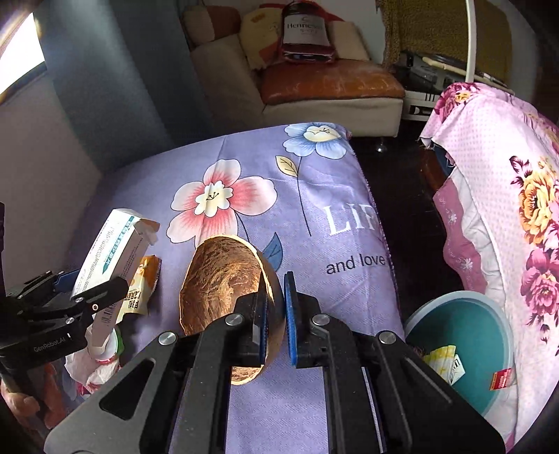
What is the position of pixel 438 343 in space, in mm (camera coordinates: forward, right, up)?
(266, 300, -218)

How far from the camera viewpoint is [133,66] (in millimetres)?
319

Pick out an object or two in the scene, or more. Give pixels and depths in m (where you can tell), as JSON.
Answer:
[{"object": "teal bin", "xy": [465, 335]}, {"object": "coconut-shell bowl", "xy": [220, 279], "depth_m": 0.167}]

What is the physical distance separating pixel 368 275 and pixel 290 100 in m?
0.81

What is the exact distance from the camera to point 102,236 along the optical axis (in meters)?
0.16

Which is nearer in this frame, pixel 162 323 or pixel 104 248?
pixel 104 248

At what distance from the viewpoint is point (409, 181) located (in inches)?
35.25

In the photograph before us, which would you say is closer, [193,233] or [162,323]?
[162,323]

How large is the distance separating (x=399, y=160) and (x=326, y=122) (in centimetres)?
47.5

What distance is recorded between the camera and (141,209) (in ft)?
1.07

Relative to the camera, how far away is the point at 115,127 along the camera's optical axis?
1.316 ft

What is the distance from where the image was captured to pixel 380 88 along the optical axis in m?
0.69

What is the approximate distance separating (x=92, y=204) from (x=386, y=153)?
1285 millimetres

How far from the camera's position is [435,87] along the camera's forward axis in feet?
2.75

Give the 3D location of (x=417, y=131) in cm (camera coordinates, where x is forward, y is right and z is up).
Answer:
(104.6, 88.8, 58.9)

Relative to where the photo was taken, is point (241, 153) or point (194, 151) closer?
point (241, 153)

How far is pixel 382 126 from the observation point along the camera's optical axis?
85.3 centimetres

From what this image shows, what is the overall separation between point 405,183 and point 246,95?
2.726 feet
